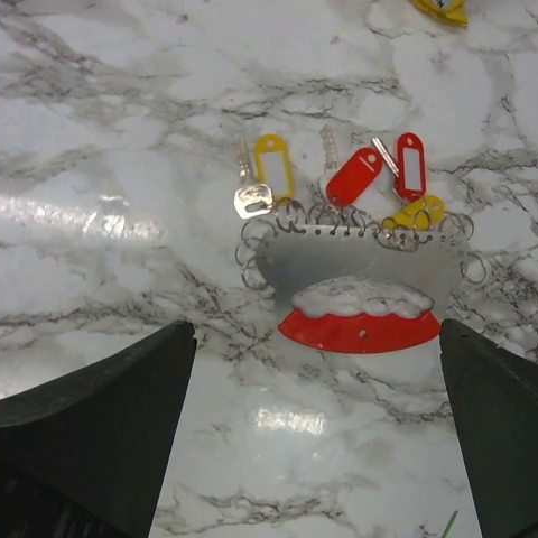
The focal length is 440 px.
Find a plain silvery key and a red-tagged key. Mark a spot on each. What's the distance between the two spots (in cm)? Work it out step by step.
Plain silvery key: at (253, 196), depth ≈ 30.0 cm
Red-tagged key: at (360, 170), depth ≈ 31.0 cm
Offset in the image plane ≈ 7.6 cm
Depth offset = 31.0 − 30.0 = 1.0 cm
Total distance = √(offset in the image plane² + depth offset²) = √(7.6² + 1.0²) = 7.7 cm
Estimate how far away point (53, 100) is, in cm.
27.6
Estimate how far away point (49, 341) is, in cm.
28.0
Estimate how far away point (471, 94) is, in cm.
32.6
